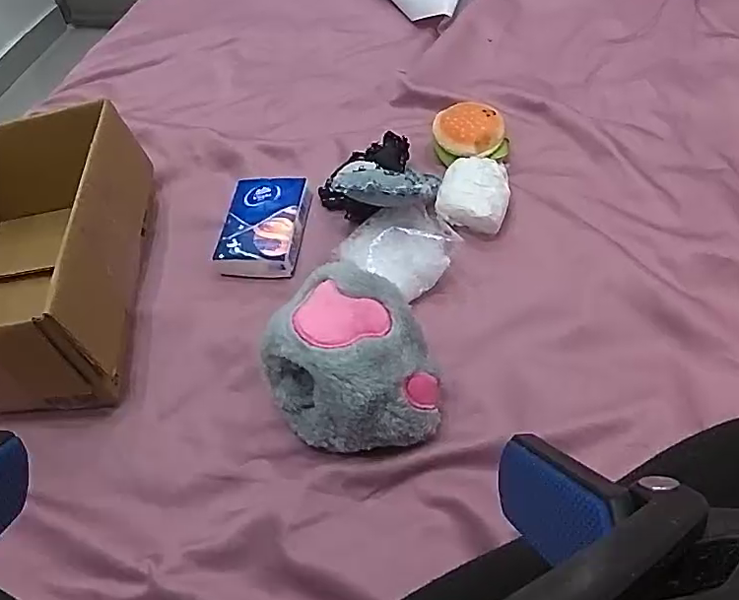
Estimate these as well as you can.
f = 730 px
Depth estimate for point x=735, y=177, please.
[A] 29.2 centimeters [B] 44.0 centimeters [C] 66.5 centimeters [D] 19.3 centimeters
B
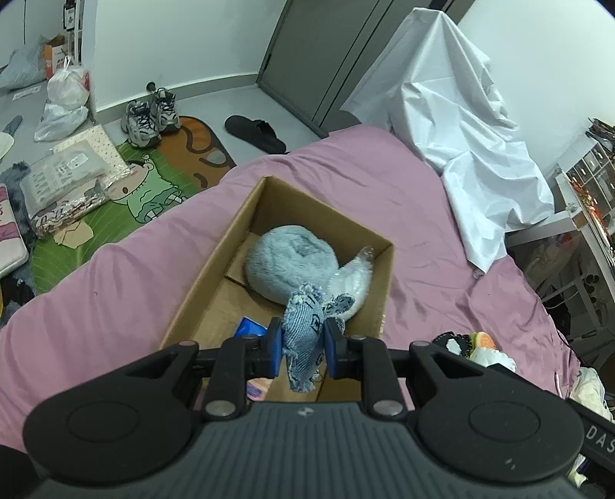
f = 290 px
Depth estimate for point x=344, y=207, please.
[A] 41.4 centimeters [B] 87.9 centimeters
A
